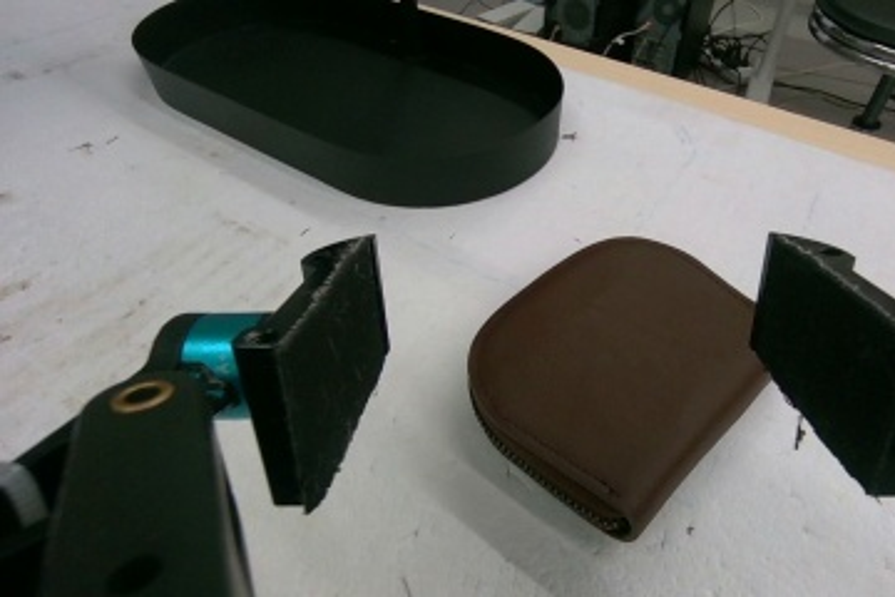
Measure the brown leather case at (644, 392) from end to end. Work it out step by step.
Physical size ≈ 8.3 cm
Edges: (522, 291), (710, 447)
Apparent size = √((710 - 522)² + (447 - 291)²) = 244 px
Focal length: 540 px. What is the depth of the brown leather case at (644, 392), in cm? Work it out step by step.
Depth = focal length · physical size / apparent size = 540 · 8.3 / 244 = 18.4 cm
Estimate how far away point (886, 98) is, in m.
0.937
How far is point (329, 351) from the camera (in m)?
0.086
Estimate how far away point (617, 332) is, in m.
0.190
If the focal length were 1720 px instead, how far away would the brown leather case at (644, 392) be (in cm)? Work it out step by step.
Depth = focal length · physical size / apparent size = 1720 · 8.3 / 244 = 58.5 cm
